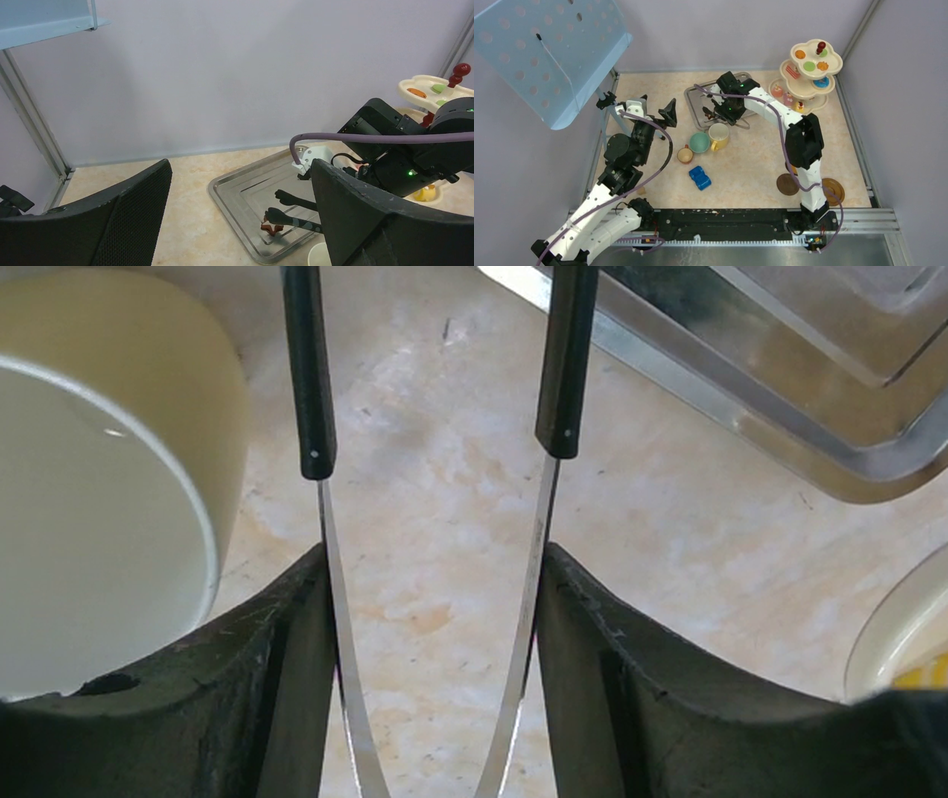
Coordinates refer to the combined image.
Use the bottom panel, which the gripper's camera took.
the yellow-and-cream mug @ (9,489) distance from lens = 168 millimetres.
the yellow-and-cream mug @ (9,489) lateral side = Left.
